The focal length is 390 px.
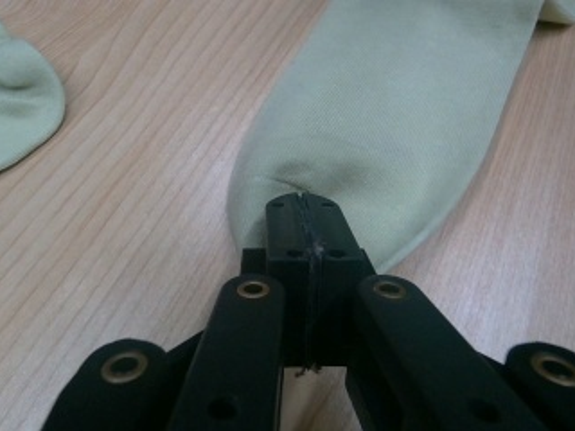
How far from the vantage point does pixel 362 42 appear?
0.14 m

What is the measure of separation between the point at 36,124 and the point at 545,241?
0.17m

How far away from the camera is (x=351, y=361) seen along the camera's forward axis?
0.08 metres

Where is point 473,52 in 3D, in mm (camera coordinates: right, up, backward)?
(66, 58, -143)

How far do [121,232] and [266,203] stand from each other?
0.05m

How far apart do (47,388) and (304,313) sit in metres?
0.07

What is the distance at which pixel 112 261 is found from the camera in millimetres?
112

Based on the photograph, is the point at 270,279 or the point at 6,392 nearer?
the point at 270,279

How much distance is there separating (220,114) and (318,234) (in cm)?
7.6

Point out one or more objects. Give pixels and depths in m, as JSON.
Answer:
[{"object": "sock", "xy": [385, 135], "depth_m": 0.113}]

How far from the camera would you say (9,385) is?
0.312ft

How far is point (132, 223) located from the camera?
11.8 centimetres

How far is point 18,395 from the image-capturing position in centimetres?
9.4

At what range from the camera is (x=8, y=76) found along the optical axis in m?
0.13

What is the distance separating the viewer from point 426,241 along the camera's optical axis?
0.10 metres

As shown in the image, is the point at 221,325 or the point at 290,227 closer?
the point at 221,325

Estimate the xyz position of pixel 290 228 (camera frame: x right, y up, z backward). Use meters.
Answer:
(0.000, -0.003, -0.086)

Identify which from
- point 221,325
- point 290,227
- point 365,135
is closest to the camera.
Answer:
point 221,325
